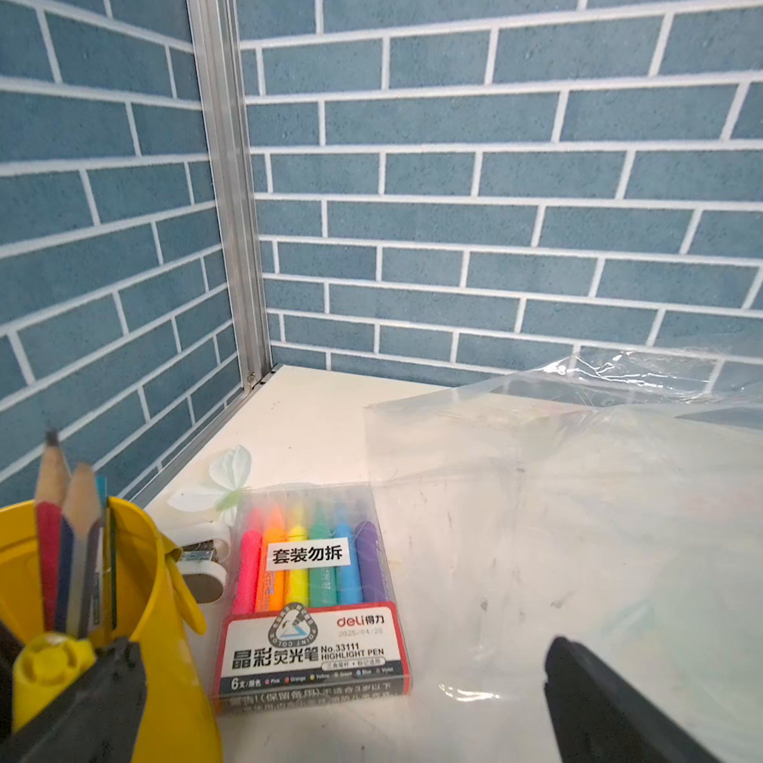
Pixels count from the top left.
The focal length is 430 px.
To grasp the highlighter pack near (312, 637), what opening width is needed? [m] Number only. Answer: 0.094
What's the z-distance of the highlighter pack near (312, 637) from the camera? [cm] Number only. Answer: 22.1
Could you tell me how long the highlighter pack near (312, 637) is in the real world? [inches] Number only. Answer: 5.2
